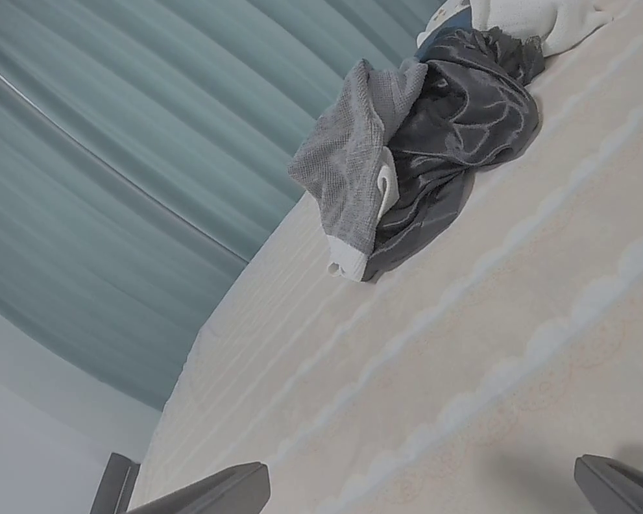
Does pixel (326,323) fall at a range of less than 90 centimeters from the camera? Yes
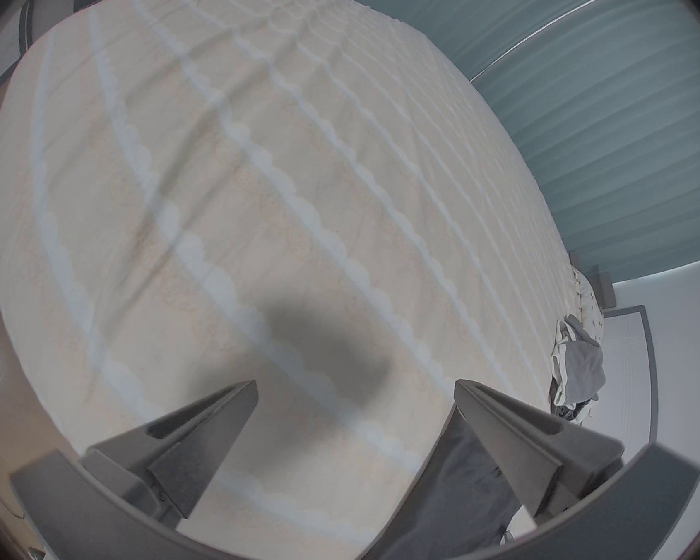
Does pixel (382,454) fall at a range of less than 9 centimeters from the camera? No
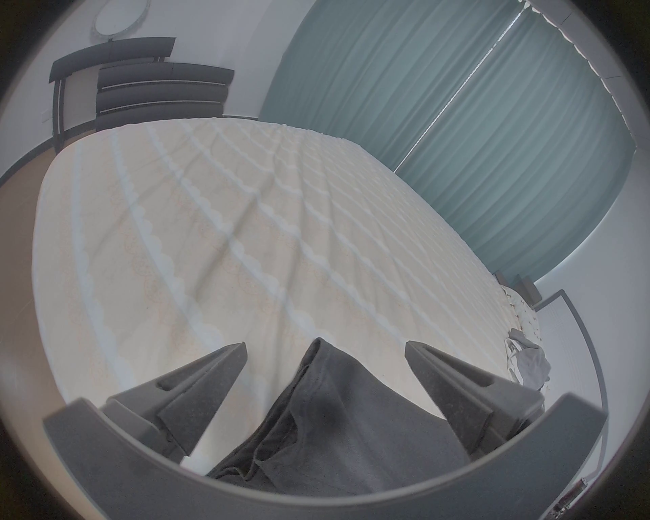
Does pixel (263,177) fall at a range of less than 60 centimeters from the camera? Yes
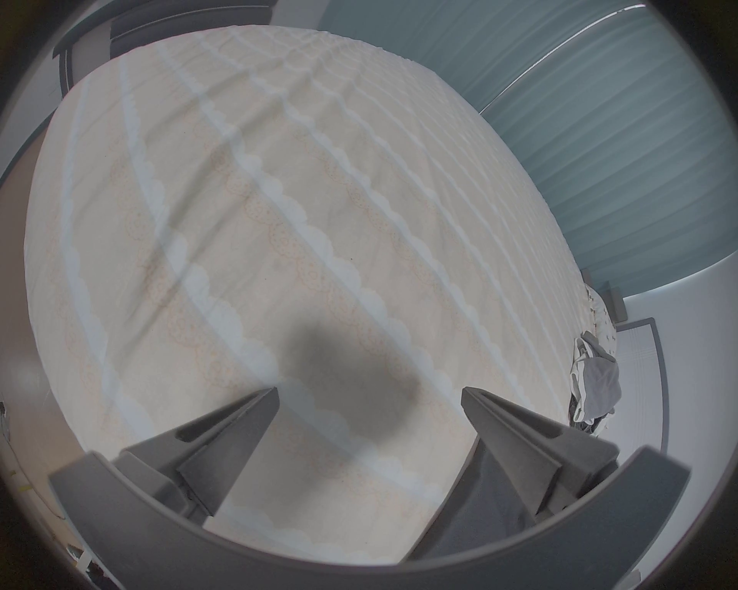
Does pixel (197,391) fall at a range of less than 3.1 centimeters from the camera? No
